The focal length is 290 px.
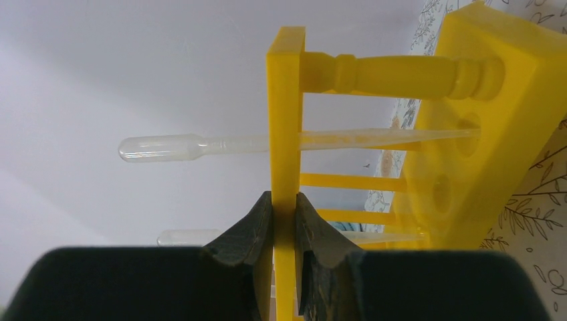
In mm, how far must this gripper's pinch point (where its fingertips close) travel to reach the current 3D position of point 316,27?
221

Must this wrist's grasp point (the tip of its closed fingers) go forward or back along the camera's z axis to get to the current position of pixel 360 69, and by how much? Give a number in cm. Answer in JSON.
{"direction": "back", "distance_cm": 5.4}

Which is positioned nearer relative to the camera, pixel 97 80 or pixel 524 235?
pixel 524 235

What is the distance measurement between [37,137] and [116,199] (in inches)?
5.71

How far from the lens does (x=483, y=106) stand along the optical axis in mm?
102

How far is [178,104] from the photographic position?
0.371 metres

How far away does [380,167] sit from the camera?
35.3 centimetres

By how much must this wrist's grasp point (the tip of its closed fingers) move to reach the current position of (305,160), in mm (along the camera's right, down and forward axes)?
(29, -23, 263)

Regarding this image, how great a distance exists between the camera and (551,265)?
0.344 ft

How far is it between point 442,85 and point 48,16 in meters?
0.413

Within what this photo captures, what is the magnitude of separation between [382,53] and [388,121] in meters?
0.076

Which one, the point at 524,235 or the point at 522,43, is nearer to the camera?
the point at 522,43

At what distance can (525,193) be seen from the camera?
117 millimetres

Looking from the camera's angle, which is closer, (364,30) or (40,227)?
(364,30)

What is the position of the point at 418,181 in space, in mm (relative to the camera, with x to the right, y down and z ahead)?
(71, 9, 154)

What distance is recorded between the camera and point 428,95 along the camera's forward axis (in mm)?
100

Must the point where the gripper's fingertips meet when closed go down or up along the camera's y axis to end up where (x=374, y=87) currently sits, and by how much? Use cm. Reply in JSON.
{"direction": "up", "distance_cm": 4.4}

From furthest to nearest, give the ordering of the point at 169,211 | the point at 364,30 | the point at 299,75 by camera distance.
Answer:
the point at 169,211
the point at 364,30
the point at 299,75

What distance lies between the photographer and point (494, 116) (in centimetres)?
9.7

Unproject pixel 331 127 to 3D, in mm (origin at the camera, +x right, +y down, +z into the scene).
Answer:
(57, -46, 368)

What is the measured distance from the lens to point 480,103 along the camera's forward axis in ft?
0.341

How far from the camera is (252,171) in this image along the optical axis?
0.427m

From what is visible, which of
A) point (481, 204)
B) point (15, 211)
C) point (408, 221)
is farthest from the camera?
point (15, 211)

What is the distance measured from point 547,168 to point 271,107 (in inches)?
4.20

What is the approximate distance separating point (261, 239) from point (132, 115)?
1.225ft

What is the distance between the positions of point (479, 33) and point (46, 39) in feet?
1.423

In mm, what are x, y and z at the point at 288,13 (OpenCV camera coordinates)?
(2, -154, 293)
